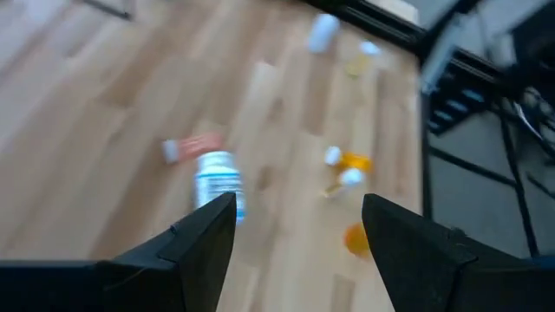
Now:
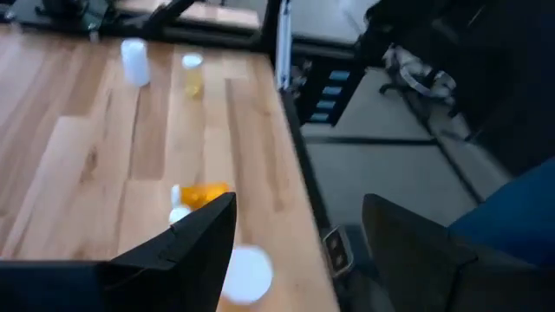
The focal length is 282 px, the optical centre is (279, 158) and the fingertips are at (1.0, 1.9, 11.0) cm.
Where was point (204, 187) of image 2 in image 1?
[351, 155]
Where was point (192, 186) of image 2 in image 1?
[342, 151]
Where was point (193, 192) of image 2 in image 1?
[342, 156]
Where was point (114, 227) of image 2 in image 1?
[287, 162]
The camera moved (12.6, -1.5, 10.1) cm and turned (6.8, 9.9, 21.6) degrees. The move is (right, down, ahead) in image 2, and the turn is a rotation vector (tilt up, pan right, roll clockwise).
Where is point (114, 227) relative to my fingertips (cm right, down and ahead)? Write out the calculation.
In image 1: (287, 162)
Lens distortion: small
Corrected for the turn = (287, 162) rotated by (-6.8, -9.9, -21.6) degrees = (246, 201)
Disparity in x = 246 - 114 = 132 px
Pixels from centre = 246 - 279 = -33 px
Depth = (focal length * move right - pixels from centre * move ahead) / disparity = (282 * 12.6 - (-33) * 10.1) / 132 = (3553.2 - (-333.3)) / 132 = 3886.5 / 132 = 29.4 cm
Right of the camera ≈ -17.4 cm
Down from the camera ≈ 7.3 cm
Offset = (right, down, depth) - fingertips = (-17.4, 7.3, 29.4) - (1.0, 1.9, 11.0) = (-18.4, 5.4, 18.4) cm
If I closed now, would that point be between the fingertips? no
